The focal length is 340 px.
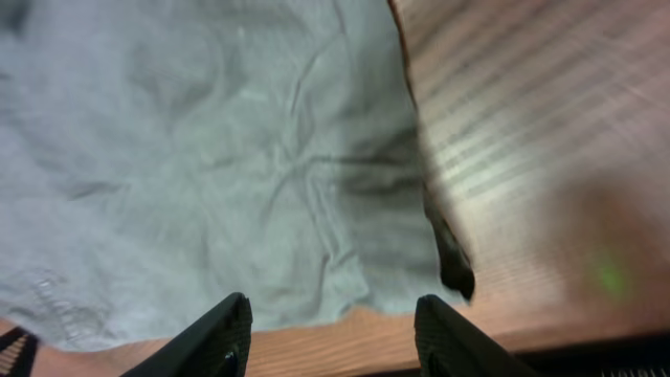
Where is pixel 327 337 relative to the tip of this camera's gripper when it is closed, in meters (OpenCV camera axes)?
(-0.004, 0.085, 0.175)

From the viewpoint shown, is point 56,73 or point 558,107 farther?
point 56,73

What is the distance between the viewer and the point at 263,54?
13.9 cm

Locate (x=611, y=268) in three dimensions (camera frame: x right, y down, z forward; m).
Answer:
(0.134, 0.039, 0.161)

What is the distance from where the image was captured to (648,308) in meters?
0.170

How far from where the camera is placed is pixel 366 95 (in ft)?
0.456

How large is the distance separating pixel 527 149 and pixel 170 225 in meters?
0.214

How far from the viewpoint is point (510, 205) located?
0.154 m

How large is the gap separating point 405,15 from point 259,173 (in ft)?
0.340

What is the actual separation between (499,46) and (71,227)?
1.021 ft

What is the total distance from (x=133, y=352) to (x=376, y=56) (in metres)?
0.453

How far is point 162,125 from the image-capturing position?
176mm

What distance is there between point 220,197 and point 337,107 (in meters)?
0.095

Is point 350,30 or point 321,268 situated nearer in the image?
point 350,30

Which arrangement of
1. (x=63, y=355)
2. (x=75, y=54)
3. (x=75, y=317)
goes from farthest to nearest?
1. (x=63, y=355)
2. (x=75, y=317)
3. (x=75, y=54)

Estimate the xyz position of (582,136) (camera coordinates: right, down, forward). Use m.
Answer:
(0.095, -0.019, 0.127)

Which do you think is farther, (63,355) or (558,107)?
(63,355)

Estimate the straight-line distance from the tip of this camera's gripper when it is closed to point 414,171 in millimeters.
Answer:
82

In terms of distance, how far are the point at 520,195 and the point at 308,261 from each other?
0.413 feet

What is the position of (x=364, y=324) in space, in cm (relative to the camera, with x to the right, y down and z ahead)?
(2.4, 9.9, 24.4)

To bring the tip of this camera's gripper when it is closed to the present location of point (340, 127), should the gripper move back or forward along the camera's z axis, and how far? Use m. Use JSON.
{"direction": "forward", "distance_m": 0.056}

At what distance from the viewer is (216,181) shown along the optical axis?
0.630 ft

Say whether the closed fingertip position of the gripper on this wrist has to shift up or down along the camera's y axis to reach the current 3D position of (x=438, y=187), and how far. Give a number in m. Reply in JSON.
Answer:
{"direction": "up", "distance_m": 0.034}

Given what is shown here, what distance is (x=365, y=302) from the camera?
0.225 metres

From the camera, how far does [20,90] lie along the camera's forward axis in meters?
0.186

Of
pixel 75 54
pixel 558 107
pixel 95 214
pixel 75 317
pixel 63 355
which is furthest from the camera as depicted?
pixel 63 355

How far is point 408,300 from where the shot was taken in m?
0.211
